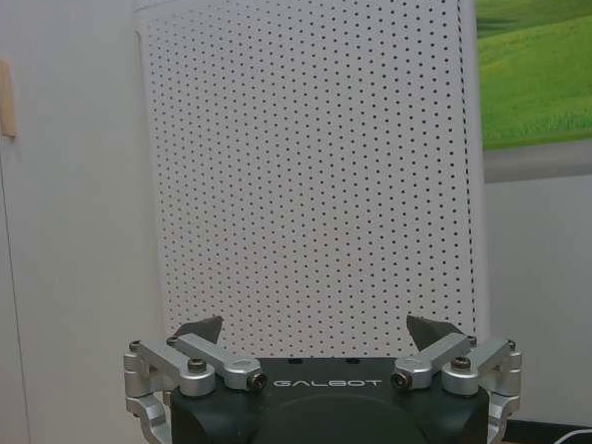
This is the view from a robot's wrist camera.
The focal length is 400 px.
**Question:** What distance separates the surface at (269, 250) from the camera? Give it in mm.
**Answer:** 630 millimetres

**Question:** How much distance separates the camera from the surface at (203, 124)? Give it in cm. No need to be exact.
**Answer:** 66 centimetres

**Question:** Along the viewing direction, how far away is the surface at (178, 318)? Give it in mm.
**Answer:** 688 millimetres

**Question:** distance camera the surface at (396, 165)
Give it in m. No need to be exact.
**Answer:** 0.57 metres

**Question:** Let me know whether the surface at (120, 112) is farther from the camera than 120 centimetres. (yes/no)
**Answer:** no

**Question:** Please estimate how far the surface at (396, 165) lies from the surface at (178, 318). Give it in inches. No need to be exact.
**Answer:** 18 inches

